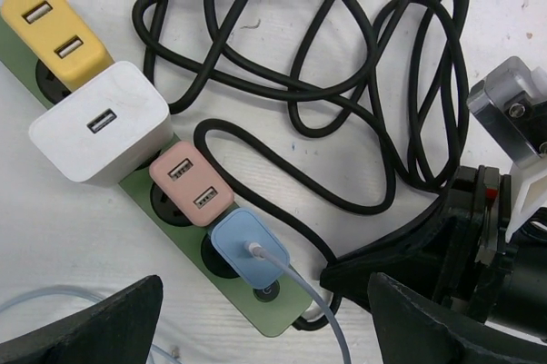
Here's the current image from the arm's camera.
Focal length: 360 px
Q1. Is the pink charger's center x pixel coordinate less than the yellow plug seen at <48, 26>'s?
A1. no

Q2. Measuring distance in pixels from the image's bottom edge, which of the pink charger or the blue plug seen at <242, 227> is closer?
A2. the blue plug

Q3. In image coordinates where x increases rightward, what sign, negative or positive, does the horizontal displacement from the yellow plug seen at <48, 26> to the pink charger have?
A3. positive

